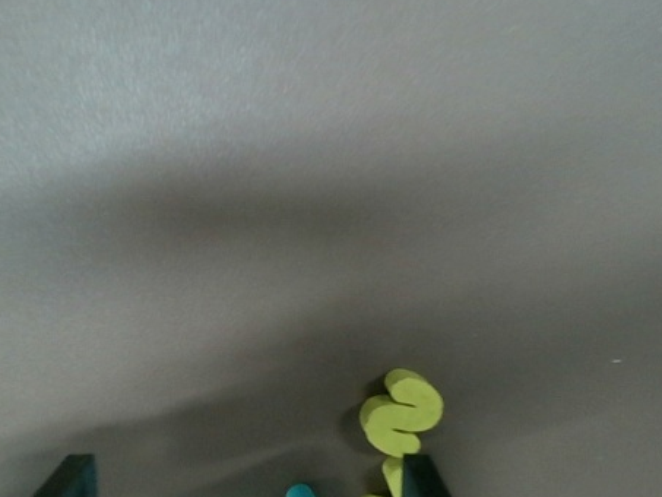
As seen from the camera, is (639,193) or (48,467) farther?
(639,193)

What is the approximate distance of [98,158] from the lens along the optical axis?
0.483ft

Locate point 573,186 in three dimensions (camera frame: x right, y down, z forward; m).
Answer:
(0.073, -0.019, 0.178)

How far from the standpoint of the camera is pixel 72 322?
153 millimetres

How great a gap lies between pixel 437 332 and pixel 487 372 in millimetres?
22

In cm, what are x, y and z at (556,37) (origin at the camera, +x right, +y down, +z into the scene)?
(6.5, -6.1, 16.9)

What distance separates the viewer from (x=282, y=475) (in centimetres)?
17.4

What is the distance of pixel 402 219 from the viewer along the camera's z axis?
16.8cm

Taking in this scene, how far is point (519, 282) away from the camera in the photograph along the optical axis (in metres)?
0.180

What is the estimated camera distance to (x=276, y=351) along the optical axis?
0.547 feet

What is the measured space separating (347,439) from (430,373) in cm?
3.3

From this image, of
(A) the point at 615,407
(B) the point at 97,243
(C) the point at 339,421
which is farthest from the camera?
(A) the point at 615,407

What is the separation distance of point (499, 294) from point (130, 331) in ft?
0.365

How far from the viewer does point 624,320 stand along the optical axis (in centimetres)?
19.1

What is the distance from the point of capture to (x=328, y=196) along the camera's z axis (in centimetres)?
16.2

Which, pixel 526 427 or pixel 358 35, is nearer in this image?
pixel 358 35

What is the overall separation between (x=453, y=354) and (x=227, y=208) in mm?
84

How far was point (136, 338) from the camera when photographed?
15.7 centimetres

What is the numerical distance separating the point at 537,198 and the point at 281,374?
0.094 metres

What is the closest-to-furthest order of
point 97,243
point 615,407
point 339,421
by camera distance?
point 97,243 < point 339,421 < point 615,407

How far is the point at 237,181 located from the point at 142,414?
2.89 inches

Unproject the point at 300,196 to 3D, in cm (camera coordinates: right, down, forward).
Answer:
(-0.9, -1.5, 16.1)

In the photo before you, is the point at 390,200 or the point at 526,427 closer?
the point at 390,200
